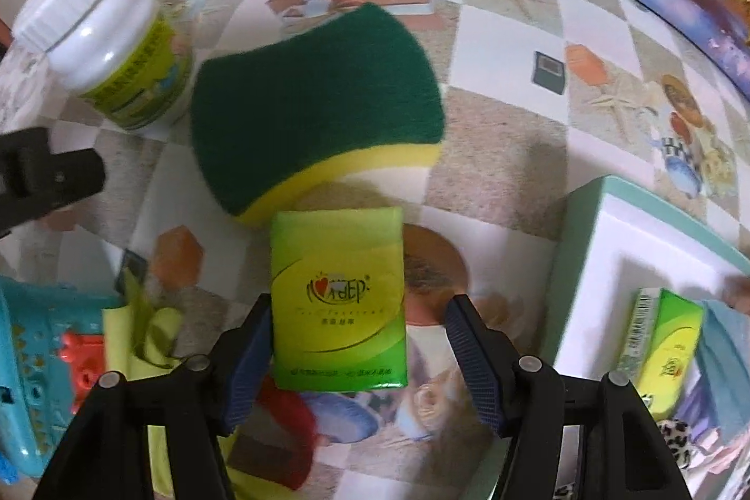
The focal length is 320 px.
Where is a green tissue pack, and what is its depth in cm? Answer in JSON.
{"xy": [338, 264], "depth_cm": 10.1}
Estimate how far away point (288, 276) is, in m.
0.10
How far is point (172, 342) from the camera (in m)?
0.12
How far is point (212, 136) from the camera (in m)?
0.11
